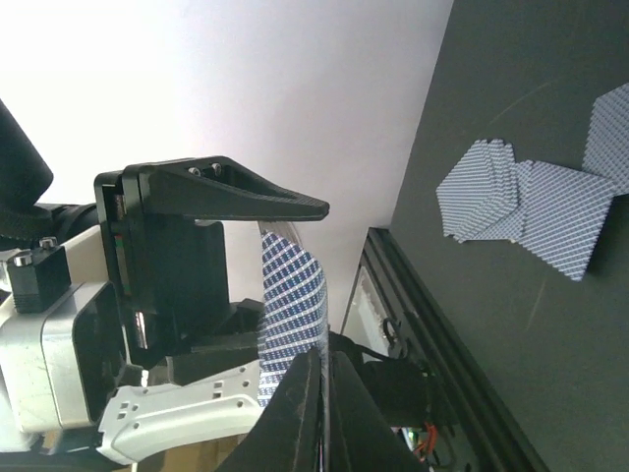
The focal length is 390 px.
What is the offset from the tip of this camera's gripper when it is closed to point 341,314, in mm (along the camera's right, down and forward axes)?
(57, 115, 649)

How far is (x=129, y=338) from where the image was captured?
192 mm

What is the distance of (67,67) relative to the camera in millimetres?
505

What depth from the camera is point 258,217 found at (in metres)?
0.163

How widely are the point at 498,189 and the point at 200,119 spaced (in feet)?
1.349

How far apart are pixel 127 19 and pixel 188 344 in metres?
0.477

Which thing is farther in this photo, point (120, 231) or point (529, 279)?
point (529, 279)

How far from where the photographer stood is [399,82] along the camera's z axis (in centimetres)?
55.2

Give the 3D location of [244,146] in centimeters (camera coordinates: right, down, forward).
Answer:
(-9.9, -13.6, 57.4)

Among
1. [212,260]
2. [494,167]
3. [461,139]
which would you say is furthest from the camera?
[461,139]

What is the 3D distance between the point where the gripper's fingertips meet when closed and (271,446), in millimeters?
43

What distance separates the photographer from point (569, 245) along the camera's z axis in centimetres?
24.1

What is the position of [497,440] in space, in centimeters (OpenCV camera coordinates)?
(14.4, 15.6, 29.3)

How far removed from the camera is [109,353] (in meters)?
0.148

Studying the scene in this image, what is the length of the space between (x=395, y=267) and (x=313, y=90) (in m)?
0.275

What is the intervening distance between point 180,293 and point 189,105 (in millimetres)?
428

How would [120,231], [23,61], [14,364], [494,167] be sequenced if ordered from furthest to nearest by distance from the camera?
[23,61] > [494,167] > [120,231] > [14,364]

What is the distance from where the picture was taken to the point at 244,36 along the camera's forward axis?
0.507 metres

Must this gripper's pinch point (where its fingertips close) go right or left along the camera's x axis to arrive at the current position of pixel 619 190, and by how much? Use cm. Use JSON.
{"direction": "right", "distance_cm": 16.6}

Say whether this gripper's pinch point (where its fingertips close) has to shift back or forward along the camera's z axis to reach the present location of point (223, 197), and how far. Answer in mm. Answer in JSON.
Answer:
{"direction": "forward", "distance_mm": 67}

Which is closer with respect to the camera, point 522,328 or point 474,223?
point 522,328

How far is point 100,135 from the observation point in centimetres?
54.8

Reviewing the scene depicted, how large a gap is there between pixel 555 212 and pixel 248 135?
425mm

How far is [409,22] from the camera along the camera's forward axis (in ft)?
1.696

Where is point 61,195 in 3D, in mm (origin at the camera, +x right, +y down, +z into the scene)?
(-383, -65, 585)

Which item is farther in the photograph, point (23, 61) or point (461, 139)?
point (23, 61)

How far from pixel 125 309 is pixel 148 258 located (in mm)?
33
